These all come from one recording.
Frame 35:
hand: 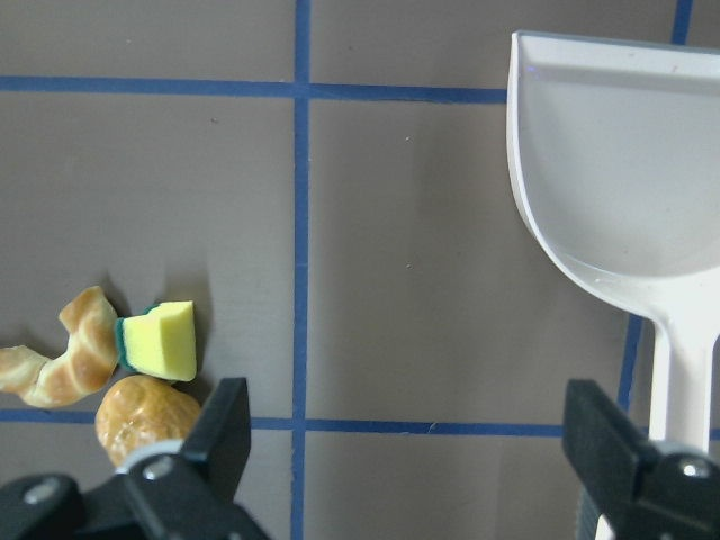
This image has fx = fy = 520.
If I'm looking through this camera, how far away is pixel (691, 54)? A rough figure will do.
34cm

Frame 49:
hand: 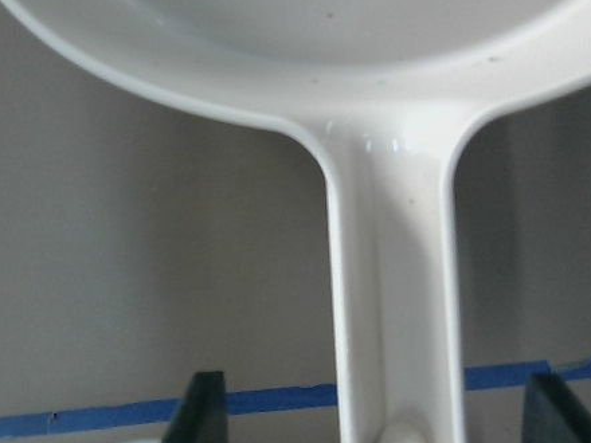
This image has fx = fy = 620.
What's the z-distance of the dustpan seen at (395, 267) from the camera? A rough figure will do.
15cm

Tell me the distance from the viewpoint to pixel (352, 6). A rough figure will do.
20cm

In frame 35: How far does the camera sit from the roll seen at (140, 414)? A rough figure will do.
32cm

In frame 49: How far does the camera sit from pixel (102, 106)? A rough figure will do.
22cm

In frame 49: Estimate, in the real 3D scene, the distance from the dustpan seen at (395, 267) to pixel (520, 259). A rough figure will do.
9cm

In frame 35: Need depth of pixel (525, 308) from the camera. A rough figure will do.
37cm

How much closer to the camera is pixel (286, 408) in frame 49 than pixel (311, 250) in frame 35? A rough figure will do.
13cm

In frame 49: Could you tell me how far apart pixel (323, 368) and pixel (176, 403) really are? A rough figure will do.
6cm

